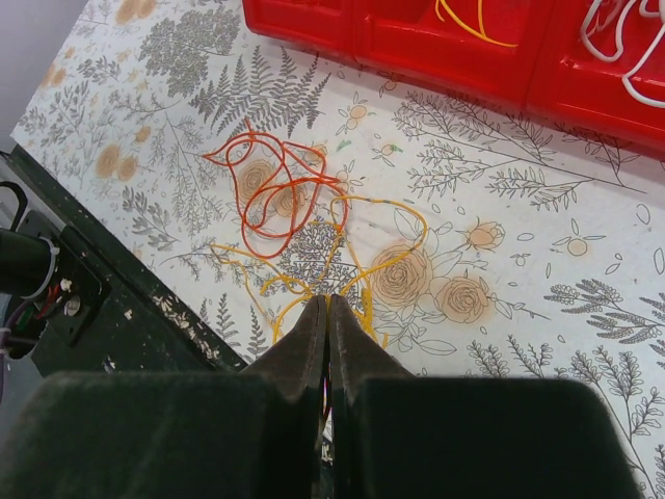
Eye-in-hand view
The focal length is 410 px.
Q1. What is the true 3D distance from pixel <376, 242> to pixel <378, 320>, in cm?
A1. approximately 5.0 cm

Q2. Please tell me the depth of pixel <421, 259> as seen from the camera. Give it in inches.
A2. approximately 9.8 in

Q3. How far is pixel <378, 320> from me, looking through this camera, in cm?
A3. approximately 25.2 cm

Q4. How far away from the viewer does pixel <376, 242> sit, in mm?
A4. approximately 266 mm

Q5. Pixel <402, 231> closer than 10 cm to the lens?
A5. nope

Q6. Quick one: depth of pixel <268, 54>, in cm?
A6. approximately 36.2 cm

